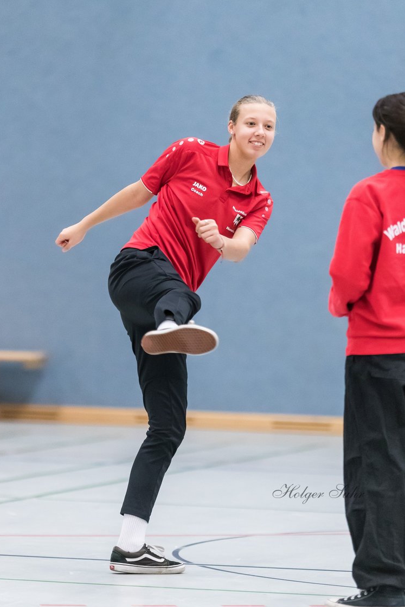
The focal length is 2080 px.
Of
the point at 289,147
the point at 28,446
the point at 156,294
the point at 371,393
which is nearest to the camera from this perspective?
the point at 371,393

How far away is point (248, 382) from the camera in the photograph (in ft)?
52.6

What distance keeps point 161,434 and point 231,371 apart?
9.84 meters

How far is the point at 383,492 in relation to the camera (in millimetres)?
4993

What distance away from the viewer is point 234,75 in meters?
16.1

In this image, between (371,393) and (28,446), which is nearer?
(371,393)

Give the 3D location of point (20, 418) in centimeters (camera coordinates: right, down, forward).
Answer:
(-153, 96, 1743)

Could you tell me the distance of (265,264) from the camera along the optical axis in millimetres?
15909

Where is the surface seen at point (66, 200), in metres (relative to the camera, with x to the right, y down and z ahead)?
(-1.11, -0.84, 17.02)

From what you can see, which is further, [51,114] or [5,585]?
[51,114]

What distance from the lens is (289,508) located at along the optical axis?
8.88 metres

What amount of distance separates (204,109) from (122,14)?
3.76 ft

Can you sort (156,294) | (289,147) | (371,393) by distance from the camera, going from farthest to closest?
(289,147) → (156,294) → (371,393)

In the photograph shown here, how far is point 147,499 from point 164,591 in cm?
60

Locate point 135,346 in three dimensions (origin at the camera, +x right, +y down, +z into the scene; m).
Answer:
(-0.21, 0.13, 6.42)

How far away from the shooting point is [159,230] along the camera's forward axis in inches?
254

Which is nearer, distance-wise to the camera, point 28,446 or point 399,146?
point 399,146

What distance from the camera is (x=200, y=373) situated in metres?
16.3

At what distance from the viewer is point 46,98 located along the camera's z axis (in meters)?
17.2

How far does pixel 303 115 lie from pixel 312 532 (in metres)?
8.38

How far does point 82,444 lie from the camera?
1374 cm

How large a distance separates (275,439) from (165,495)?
522 centimetres

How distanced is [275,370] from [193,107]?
2.19 metres
